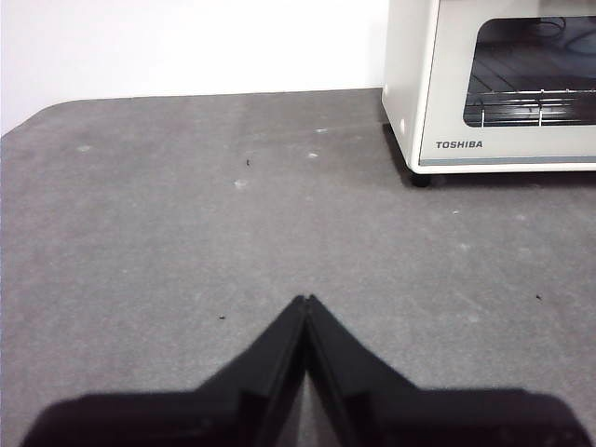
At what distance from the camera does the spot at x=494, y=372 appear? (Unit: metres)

Close to 0.243 m.

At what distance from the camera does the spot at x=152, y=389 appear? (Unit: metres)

Close to 0.241 m.

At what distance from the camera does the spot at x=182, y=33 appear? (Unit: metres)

Close to 0.645 m.

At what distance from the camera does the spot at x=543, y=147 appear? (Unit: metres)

Close to 0.383 m.

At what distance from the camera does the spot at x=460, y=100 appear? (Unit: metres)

Close to 0.360 m.

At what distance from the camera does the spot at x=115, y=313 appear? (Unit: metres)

Close to 0.292 m.

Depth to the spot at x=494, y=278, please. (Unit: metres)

Approximately 0.309 m.

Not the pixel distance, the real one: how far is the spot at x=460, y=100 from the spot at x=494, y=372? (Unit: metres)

~0.225 m

